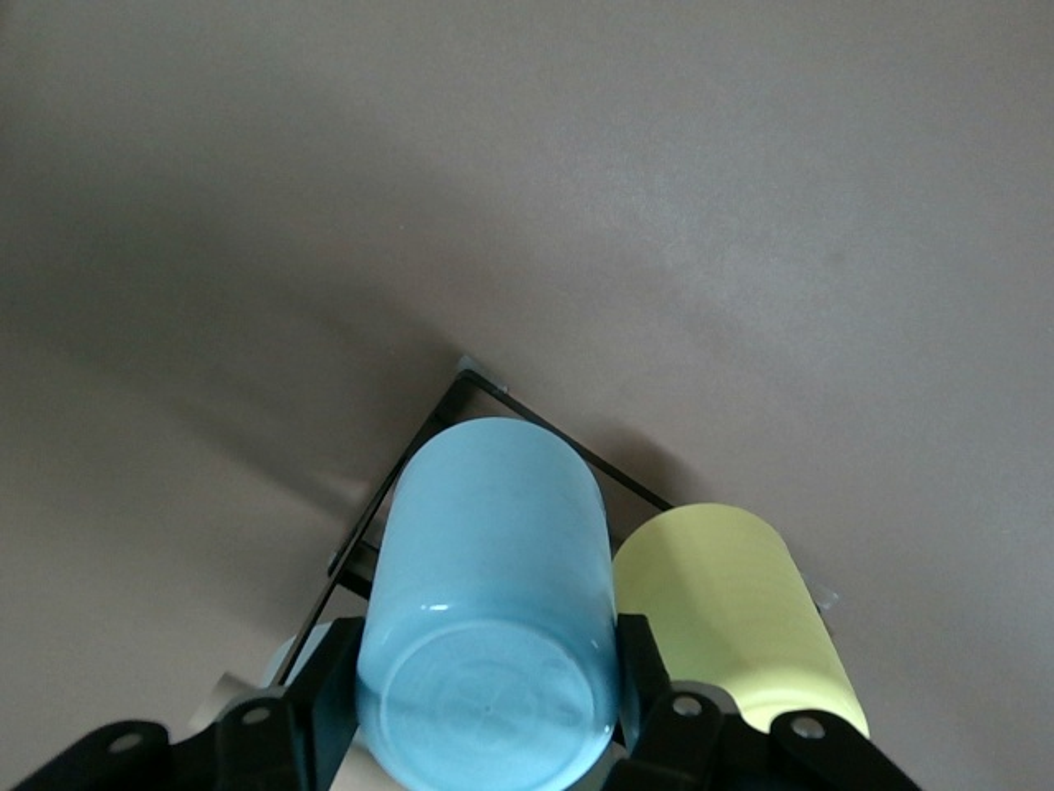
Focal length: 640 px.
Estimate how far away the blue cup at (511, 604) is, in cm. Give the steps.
True size ≈ 5.5 cm
Edge pixels: (369, 604), (613, 604)
Size in pixels = 613 - 369 = 244 px
Depth = focal length × true size / size in pixels = 640 × 5.5 / 244 = 14.4 cm
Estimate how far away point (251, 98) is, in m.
0.274
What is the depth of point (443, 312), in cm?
30.2
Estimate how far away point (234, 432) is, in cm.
31.9
